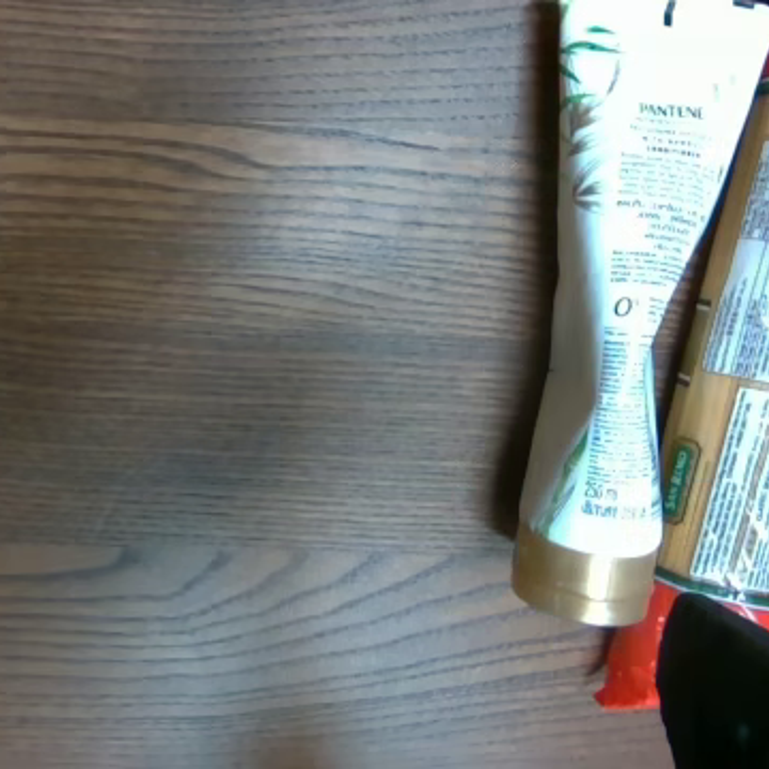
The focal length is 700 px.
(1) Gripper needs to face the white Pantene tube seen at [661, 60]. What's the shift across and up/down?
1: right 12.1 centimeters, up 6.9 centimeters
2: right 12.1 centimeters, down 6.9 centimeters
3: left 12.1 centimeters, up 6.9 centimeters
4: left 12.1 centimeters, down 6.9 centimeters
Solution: 1
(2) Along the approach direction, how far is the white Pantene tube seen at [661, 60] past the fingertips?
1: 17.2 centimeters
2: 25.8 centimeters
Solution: 1
